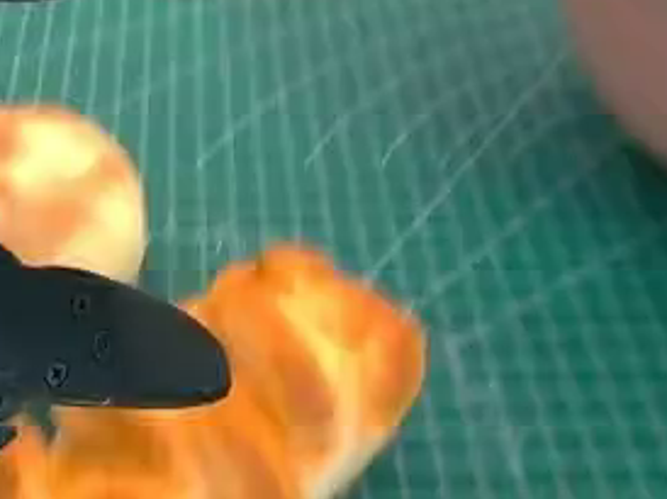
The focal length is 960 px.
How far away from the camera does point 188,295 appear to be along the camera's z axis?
0.897ft

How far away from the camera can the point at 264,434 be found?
0.668 ft

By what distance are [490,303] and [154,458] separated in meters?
0.121

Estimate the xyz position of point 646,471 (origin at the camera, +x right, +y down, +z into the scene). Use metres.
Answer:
(0.075, 0.054, 0.253)

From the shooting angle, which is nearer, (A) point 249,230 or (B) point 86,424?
(B) point 86,424

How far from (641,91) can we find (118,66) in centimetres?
17.3

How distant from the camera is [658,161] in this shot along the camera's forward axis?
30.1cm

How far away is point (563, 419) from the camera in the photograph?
0.260 m

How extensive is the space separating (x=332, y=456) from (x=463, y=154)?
0.462ft

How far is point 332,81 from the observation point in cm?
33.9

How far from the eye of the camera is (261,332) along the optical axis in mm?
214

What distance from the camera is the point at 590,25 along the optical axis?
27.5 cm

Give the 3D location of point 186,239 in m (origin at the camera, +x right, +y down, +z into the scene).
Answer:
(-0.045, -0.003, 0.287)

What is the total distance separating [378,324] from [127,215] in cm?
7.7

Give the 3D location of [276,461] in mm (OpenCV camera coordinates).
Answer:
(-12, 44, 201)

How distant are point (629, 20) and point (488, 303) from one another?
0.084 meters

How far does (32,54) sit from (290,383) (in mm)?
192

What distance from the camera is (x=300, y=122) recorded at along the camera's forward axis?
0.324 metres

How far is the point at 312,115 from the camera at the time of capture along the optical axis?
327mm
